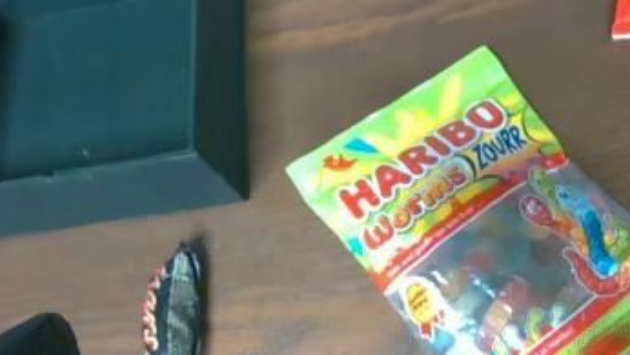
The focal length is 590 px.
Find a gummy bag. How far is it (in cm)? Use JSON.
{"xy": [530, 283], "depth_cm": 29.2}
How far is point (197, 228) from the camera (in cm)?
36.5
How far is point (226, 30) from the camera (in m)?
0.382
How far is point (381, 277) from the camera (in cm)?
31.4
